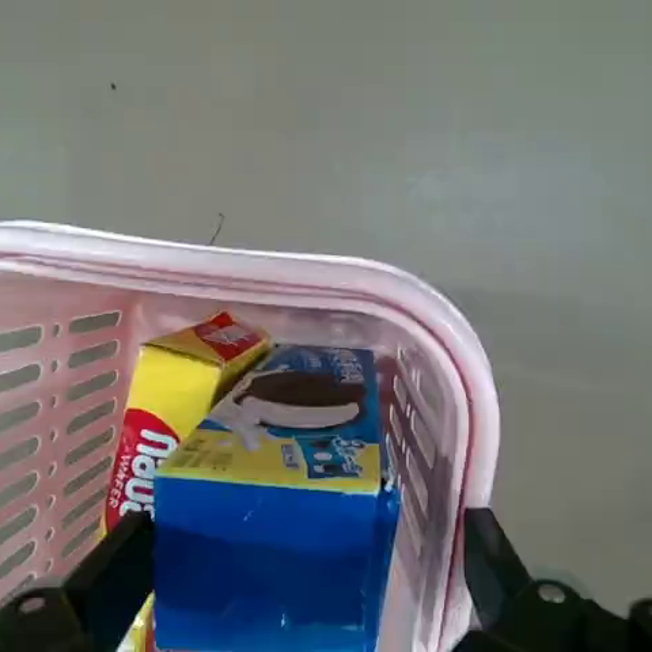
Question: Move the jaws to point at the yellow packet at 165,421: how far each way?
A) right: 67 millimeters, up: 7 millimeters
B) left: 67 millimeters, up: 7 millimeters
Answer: B

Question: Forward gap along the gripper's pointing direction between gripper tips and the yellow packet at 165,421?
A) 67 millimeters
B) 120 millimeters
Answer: A

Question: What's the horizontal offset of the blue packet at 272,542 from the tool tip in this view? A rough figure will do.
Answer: Left: 10 millimeters.

